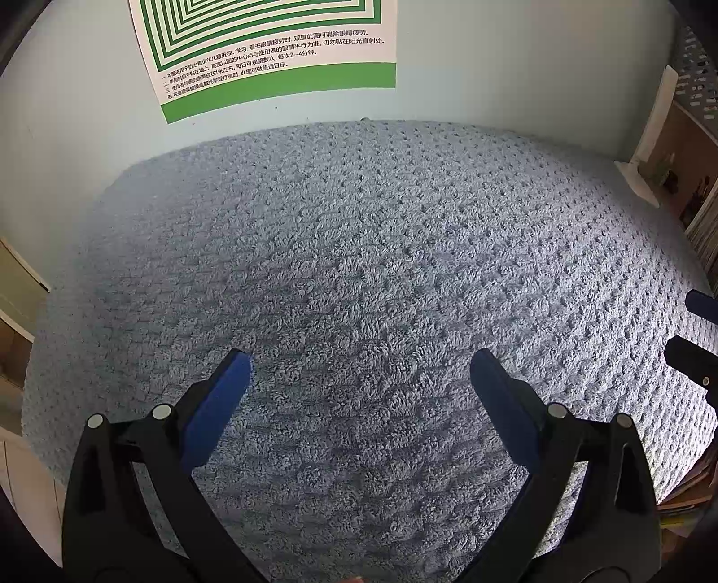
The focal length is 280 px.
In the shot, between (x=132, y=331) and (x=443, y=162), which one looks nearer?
(x=132, y=331)

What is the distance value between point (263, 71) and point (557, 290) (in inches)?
23.85

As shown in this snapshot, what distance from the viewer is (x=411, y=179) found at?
15.20 inches

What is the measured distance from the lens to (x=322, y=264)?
0.995ft

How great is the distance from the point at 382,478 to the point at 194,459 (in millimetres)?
167

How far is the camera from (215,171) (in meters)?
0.459

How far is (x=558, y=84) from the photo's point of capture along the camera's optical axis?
359 mm

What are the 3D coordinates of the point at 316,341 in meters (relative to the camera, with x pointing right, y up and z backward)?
(-0.041, -0.057, -0.252)

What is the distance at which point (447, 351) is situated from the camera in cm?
23.6

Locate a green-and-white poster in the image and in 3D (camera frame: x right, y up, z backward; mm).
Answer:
(269, 50), at (-171, 435, -366)

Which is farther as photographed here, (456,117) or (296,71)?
(456,117)

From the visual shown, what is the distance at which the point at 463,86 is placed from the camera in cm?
41.9

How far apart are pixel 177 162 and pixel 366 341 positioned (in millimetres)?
631

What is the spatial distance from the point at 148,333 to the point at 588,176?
787 millimetres

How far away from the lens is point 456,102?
449mm

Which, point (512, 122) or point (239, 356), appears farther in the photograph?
point (512, 122)

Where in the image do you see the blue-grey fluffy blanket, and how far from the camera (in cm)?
(359, 278), 28.9 cm

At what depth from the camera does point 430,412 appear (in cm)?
20.5

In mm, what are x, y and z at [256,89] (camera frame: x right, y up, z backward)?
(-212, 386, -435)
